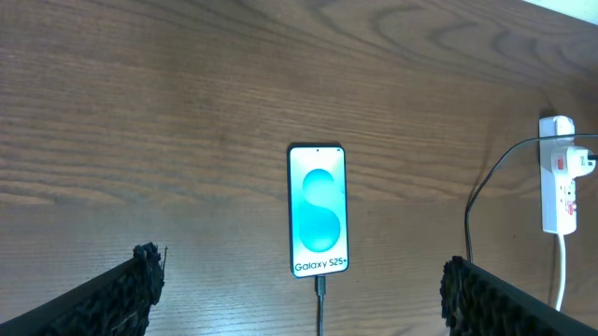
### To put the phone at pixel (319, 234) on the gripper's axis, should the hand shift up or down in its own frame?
Move down.

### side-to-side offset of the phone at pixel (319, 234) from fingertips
Maybe 2.2 cm to the right.

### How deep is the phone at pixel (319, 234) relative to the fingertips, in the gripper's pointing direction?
Looks like 22.7 cm.

